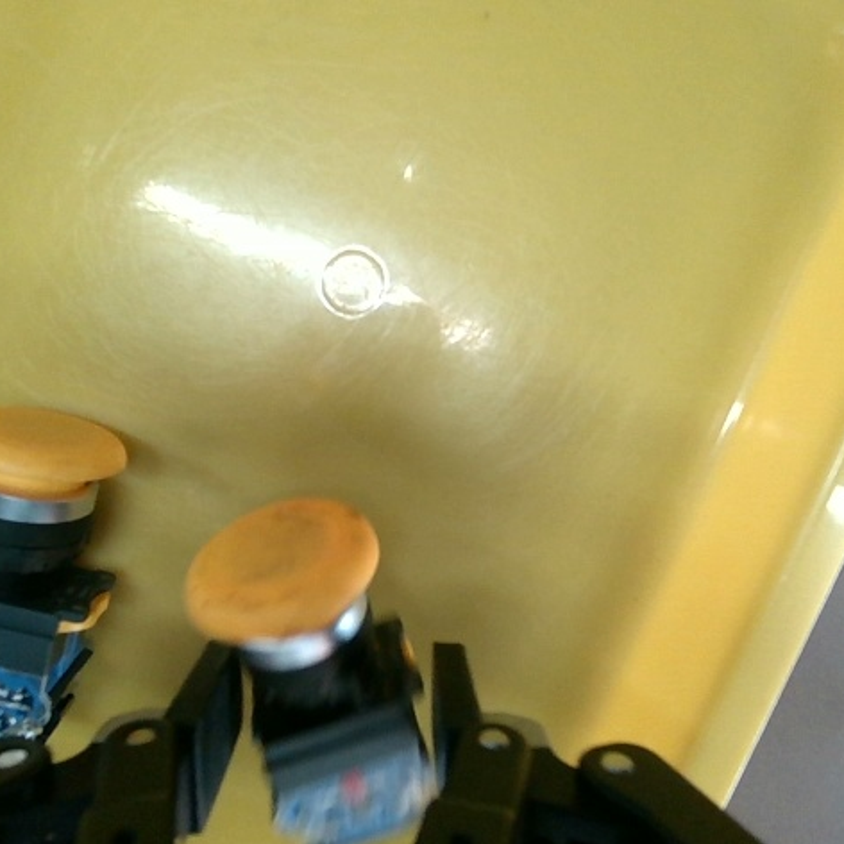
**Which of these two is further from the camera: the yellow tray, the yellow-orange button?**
the yellow tray

